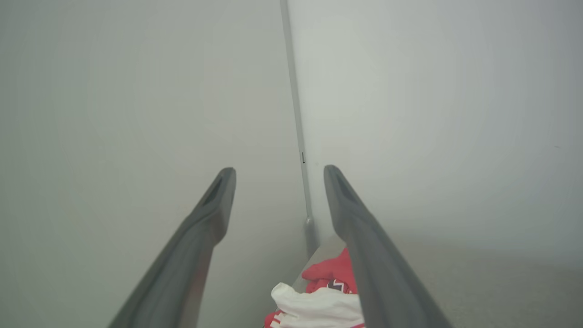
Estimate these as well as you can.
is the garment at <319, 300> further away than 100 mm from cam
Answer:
Yes
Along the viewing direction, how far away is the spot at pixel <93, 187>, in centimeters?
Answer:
32.0 cm
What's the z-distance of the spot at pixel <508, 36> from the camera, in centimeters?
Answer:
38.6 cm
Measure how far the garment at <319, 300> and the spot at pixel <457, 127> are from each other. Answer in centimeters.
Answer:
45.8 cm
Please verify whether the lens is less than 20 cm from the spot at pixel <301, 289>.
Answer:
No
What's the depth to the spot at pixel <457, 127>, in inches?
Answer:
18.7 in
